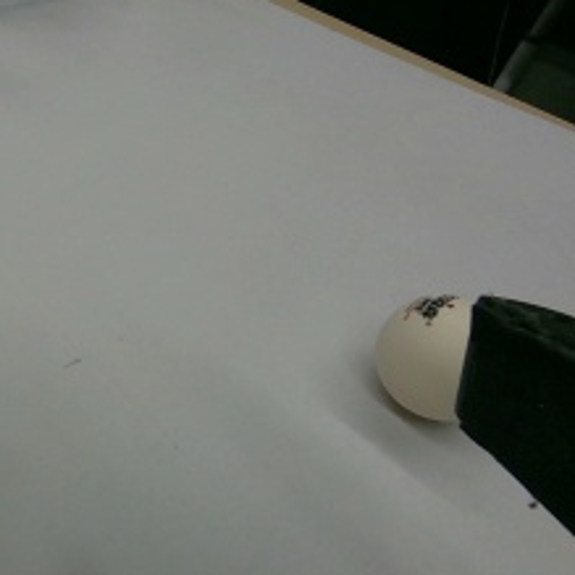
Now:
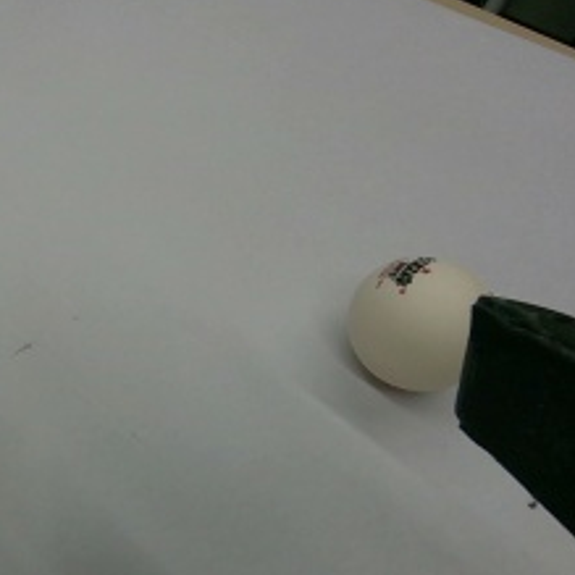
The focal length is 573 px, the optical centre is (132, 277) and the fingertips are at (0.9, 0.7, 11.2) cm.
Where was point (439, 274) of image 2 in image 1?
[463, 308]
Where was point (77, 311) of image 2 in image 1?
[121, 332]
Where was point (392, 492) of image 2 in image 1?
[418, 514]
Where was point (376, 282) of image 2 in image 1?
[403, 315]
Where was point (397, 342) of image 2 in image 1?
[423, 370]
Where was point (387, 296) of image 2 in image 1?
[413, 328]
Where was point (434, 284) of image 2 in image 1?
[458, 317]
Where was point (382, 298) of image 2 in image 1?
[408, 329]
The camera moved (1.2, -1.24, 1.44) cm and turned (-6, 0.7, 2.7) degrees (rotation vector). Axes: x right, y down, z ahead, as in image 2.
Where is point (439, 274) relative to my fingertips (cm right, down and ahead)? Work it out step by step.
Match in image 1: (463, 308)
Lens distortion: small
With the camera's turn undone = (463, 308) rotated by (6, -0.7, -2.7) degrees = (454, 233)
Shift in y = 233 - 274 = -41 px
Pixels from centre = 233 - 277 = -44 px
Depth = (focal length * move down - pixels from centre * move ahead) / shift = (573 * (-1.24) - (-44) * 1.44) / (-41) = (-710.52 - (-63.36)) / (-41) = -647.16 / (-41) = 15.8 cm
Right of the camera = (x - centre x) * depth / focal length = (439 - 132) * 15.8 / 573 = 8.5 cm
Down from the camera = (y - centre y) * depth / focal length = (274 - 277) * 15.8 / 573 = -0.1 cm
Offset = (right, down, depth) - fingertips = (8.5, -0.1, 15.8) - (0.9, 0.7, 11.2) = (7.6, -0.8, 4.6) cm
Between the fingers? no
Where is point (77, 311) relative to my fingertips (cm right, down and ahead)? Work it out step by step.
Match in image 1: (121, 332)
Lens distortion: small
With the camera's turn undone = (121, 332) rotated by (6, -0.7, -2.7) degrees = (115, 272)
Shift in y = 272 - 311 = -39 px
Pixels from centre = 272 - 277 = -5 px
Depth = (focal length * move down - pixels from centre * move ahead) / shift = (573 * (-1.24) - (-5) * 1.44) / (-39) = (-710.52 - (-7.2)) / (-39) = -703.32 / (-39) = 18.0 cm
Right of the camera = (x - centre x) * depth / focal length = (77 - 132) * 18.0 / 573 = -1.7 cm
Down from the camera = (y - centre y) * depth / focal length = (311 - 277) * 18.0 / 573 = 1.1 cm
Offset = (right, down, depth) - fingertips = (-1.7, 1.1, 18.0) - (0.9, 0.7, 11.2) = (-2.6, 0.4, 6.8) cm
Between the fingers? no
